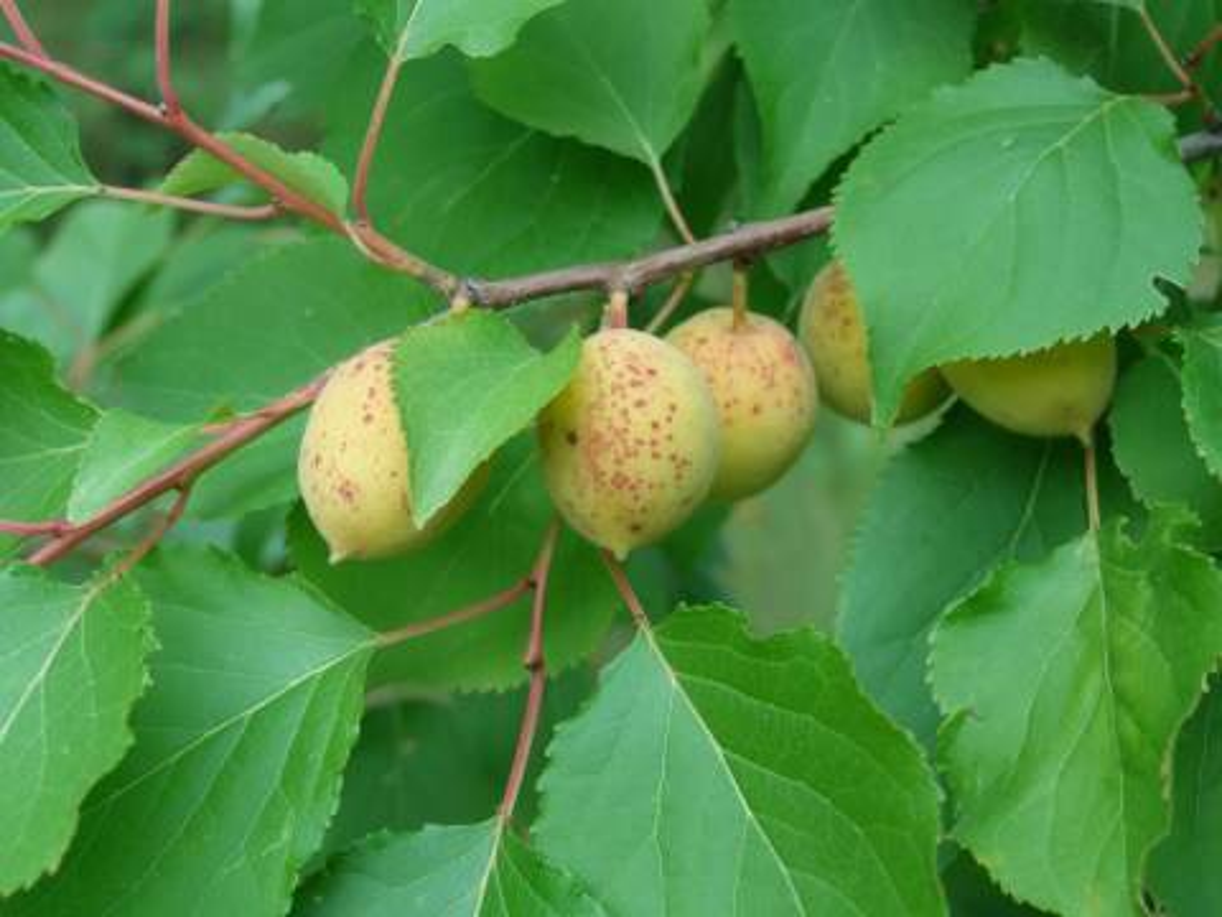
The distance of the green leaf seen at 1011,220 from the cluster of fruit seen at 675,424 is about 7.2 cm.
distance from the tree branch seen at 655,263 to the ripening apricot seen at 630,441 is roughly 6.6 cm
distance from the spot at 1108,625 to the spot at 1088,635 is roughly 0.4 cm
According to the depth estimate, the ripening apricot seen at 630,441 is 49.5 cm from the camera.
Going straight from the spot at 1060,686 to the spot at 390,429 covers 13.1 cm.
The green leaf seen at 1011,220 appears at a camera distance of 49.9 cm.
